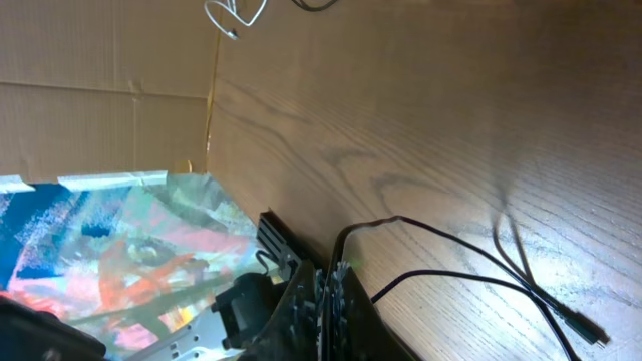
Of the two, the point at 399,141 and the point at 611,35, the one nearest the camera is the point at 611,35.
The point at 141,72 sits 73.2 centimetres from the camera.
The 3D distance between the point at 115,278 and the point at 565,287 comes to 102.2 centimetres.
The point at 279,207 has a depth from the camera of 61.8 centimetres.
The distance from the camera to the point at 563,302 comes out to 26.7 centimetres.
